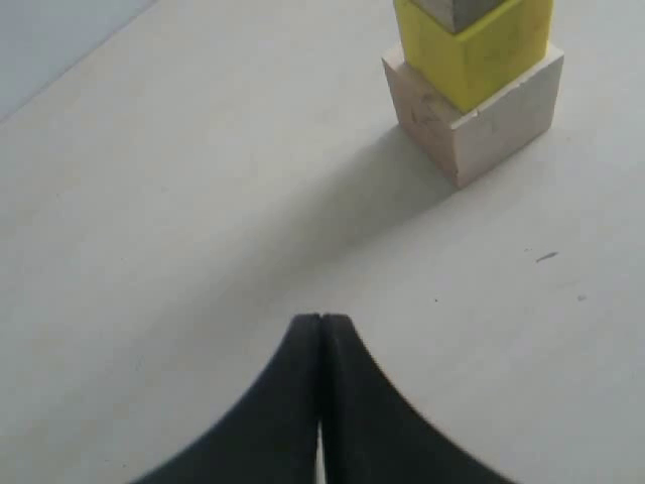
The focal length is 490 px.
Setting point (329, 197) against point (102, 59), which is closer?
point (329, 197)

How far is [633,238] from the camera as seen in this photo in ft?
1.040

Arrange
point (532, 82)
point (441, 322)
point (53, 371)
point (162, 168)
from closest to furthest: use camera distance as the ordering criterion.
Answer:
1. point (532, 82)
2. point (441, 322)
3. point (53, 371)
4. point (162, 168)

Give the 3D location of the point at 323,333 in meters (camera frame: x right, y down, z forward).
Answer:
(0.001, 0.024, 0.104)

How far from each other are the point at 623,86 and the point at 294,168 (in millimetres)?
252

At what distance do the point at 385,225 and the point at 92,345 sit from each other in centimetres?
25.8

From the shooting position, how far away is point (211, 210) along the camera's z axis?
42.9 centimetres

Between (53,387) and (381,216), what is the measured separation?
29.8cm

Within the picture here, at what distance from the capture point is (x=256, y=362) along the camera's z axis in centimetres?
36.1

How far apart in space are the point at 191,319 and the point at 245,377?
6.7cm

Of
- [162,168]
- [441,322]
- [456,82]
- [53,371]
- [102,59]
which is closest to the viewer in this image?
[456,82]

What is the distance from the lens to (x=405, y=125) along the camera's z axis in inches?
15.33

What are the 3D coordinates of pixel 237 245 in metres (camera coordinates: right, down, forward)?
(-0.068, 0.022, 0.407)

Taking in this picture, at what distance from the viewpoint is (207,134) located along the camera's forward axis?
1.530 feet

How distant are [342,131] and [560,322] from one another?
0.219 metres

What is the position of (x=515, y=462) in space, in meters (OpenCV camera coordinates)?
(0.112, 0.140, 0.288)

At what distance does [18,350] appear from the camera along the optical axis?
0.432 meters

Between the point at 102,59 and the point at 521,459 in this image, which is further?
the point at 102,59

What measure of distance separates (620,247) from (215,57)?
395mm

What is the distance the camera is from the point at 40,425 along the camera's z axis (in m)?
0.395

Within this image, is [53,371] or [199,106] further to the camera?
[199,106]

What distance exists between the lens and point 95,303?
427mm

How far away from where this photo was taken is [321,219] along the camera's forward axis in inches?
15.42
